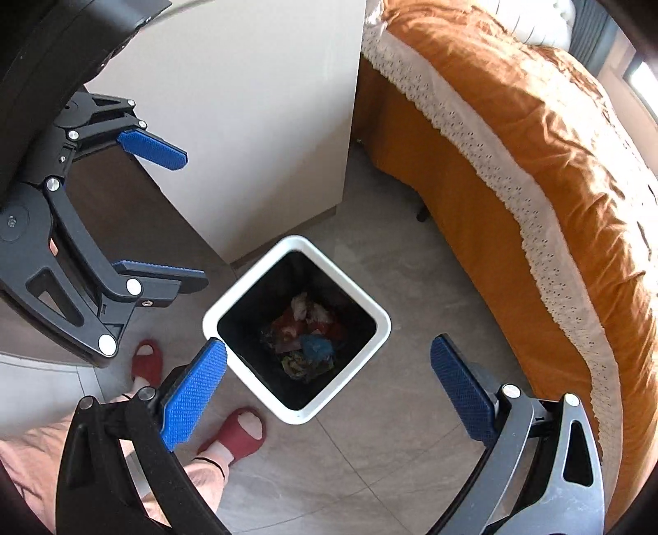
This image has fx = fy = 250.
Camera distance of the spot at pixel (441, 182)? Depth: 19.1 in.
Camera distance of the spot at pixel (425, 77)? Depth: 12.8 in.
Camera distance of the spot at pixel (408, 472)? Depth: 19.5 in.
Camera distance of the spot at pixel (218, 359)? Depth: 3.9 in.
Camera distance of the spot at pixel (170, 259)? Depth: 26.1 in.
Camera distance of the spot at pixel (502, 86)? Depth: 9.5 in.
